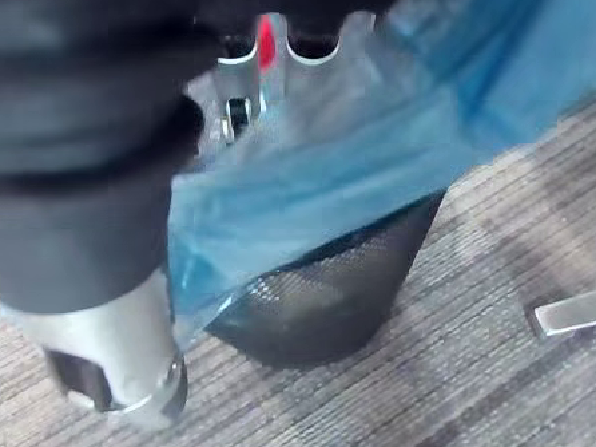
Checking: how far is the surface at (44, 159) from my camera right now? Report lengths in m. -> 0.044 m
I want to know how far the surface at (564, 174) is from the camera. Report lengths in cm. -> 41.8 cm
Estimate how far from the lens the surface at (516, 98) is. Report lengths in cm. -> 12.1 cm
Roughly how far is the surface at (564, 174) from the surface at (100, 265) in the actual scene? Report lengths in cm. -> 46.6 cm
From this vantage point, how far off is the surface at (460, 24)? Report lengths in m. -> 0.108 m
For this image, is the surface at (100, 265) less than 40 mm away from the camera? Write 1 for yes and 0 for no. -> 0
